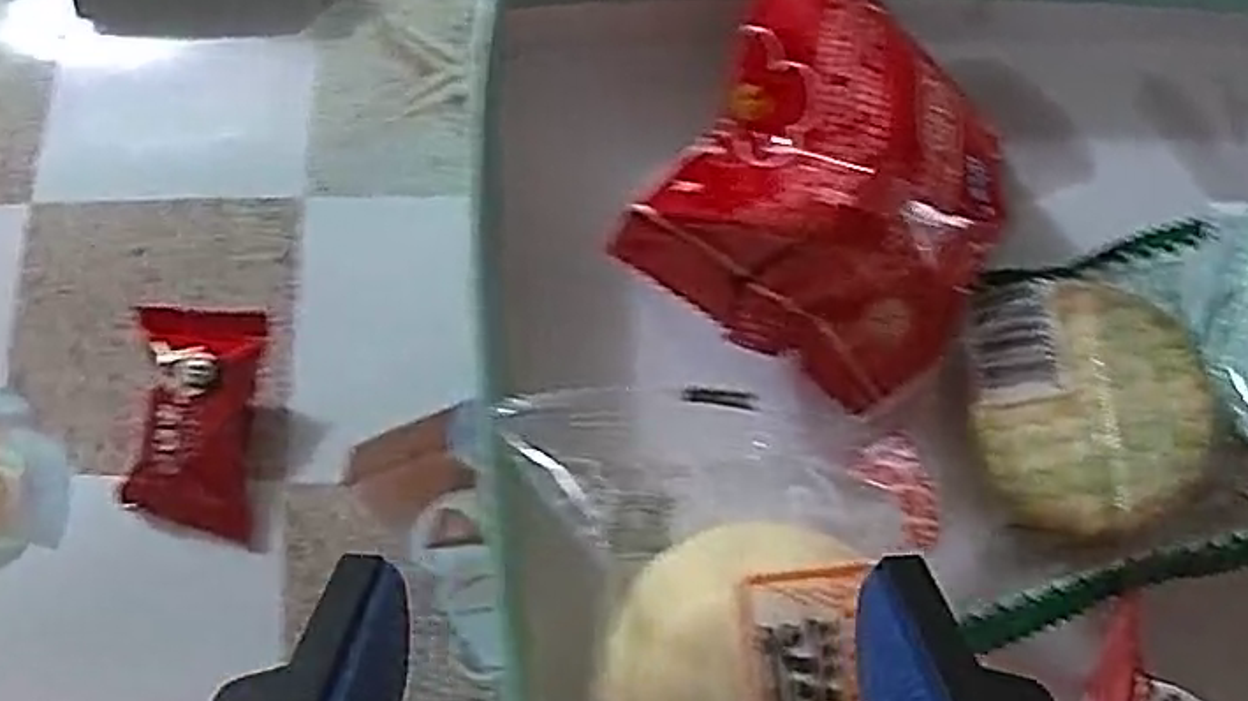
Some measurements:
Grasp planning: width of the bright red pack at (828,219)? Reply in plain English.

Somewhere near 2.4 inches.

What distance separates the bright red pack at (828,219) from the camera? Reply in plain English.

It's roughly 7.4 inches from the lens.

